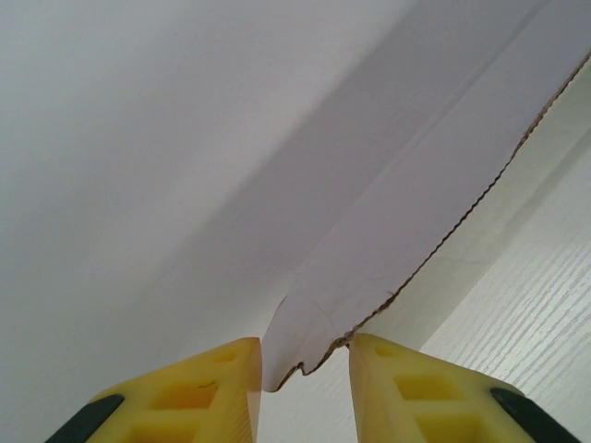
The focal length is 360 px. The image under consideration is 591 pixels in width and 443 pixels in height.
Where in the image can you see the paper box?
[388, 232]

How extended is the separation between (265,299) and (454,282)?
10.8 centimetres

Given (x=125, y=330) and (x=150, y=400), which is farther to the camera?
(x=125, y=330)

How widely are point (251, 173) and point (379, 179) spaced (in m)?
0.077

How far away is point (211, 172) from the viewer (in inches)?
8.82

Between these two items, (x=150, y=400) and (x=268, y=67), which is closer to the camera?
(x=150, y=400)

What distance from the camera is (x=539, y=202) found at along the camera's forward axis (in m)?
0.206

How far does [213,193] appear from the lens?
222 mm

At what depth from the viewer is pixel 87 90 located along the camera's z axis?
0.240 meters

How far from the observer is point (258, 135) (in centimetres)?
22.6

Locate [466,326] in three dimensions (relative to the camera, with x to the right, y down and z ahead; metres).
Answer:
(0.096, 0.058, 0.198)

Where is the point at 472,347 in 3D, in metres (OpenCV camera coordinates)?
(0.098, 0.069, 0.196)

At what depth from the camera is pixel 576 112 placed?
0.698 feet

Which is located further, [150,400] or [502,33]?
[502,33]

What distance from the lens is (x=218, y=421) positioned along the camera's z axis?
0.187ft

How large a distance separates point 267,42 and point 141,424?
232 millimetres

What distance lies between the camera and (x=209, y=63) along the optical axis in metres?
0.236

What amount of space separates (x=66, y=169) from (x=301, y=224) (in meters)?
0.156
